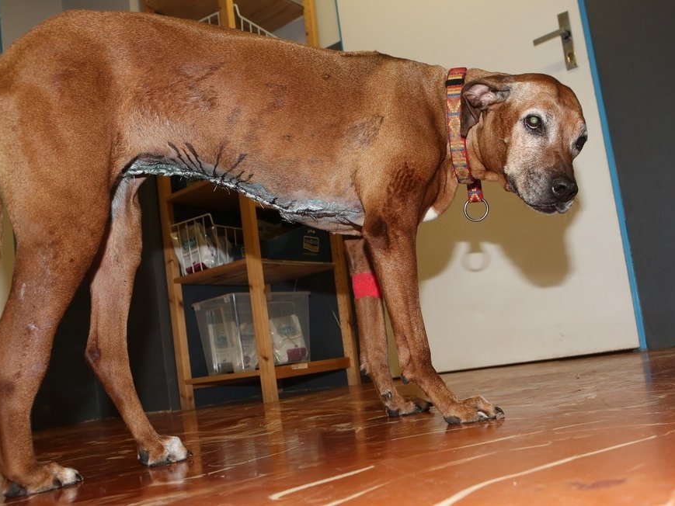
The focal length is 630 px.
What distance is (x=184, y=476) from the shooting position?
1349mm

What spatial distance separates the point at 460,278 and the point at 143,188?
219 cm

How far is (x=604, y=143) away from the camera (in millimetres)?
3338

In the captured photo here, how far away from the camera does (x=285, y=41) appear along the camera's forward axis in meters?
1.99

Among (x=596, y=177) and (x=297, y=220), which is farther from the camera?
(x=596, y=177)

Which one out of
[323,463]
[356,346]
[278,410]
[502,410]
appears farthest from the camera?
[356,346]

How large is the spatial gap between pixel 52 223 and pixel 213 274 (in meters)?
2.44

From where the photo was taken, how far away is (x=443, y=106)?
82.6 inches

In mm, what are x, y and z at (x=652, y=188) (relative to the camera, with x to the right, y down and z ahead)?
(1648, -335, 3272)

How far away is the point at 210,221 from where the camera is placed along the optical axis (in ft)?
13.7

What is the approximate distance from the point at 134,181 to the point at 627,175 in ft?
8.45

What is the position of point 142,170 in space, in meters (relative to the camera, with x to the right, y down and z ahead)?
(-0.55, -0.23, 1.78)

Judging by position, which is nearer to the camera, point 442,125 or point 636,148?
point 442,125

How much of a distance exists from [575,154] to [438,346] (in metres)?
1.98

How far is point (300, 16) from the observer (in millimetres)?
4545

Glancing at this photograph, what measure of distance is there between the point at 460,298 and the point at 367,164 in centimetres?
208

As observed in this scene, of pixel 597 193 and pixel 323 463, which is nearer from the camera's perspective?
pixel 323 463

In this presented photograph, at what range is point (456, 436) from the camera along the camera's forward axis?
1.39 meters

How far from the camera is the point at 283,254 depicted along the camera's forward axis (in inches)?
151

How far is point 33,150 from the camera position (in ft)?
4.63

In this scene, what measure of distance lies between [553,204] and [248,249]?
6.48ft

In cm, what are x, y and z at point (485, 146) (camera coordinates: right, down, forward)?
(50, -36, 212)

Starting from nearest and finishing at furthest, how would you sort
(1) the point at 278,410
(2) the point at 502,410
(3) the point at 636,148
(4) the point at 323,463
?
(4) the point at 323,463 → (2) the point at 502,410 → (1) the point at 278,410 → (3) the point at 636,148
